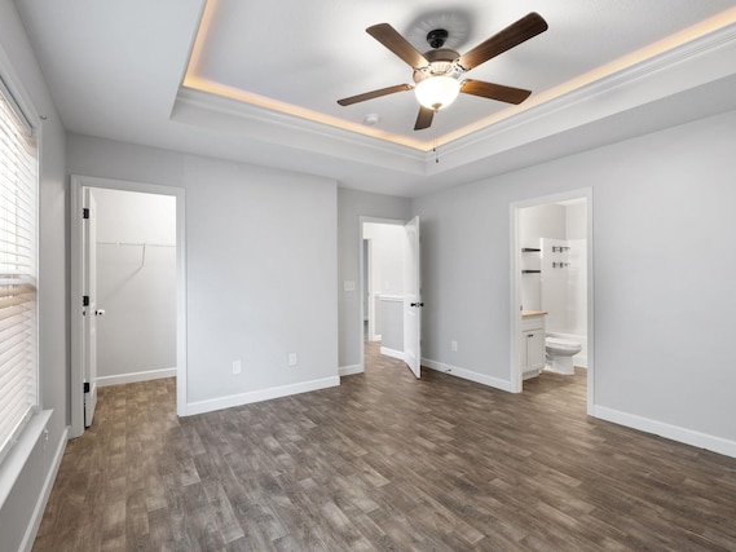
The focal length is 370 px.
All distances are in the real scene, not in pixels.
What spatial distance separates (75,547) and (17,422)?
0.66 meters

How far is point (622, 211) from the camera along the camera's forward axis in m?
3.29

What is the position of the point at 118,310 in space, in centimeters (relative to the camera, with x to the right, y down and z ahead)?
(-295, 41, 427)

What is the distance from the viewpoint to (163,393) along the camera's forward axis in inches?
156

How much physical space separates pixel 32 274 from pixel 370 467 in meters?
2.31

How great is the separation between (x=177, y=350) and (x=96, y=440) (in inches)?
34.6

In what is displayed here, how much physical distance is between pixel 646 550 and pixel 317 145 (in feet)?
11.3

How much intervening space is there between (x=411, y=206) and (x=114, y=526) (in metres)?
4.72

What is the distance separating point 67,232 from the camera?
9.42ft

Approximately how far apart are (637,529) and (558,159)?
3.04 meters

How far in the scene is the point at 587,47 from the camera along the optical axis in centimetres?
241

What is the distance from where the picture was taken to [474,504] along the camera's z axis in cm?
211

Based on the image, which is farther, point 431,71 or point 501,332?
point 501,332

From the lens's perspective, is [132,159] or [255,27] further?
[132,159]

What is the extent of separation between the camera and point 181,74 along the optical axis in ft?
7.14

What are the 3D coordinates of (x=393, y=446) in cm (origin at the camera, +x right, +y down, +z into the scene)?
(19, 129, 281)

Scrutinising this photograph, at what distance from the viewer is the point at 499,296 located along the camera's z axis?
4268 mm

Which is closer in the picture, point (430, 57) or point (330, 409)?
point (430, 57)

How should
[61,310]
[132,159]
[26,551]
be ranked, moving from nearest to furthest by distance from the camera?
[26,551], [61,310], [132,159]

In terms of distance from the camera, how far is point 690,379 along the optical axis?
2.94 metres

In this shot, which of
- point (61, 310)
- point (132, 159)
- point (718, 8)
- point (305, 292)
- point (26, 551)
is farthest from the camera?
point (305, 292)

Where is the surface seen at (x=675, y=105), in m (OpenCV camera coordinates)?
(2.08, -1.16, 2.61)

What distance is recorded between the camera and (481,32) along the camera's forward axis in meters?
2.25
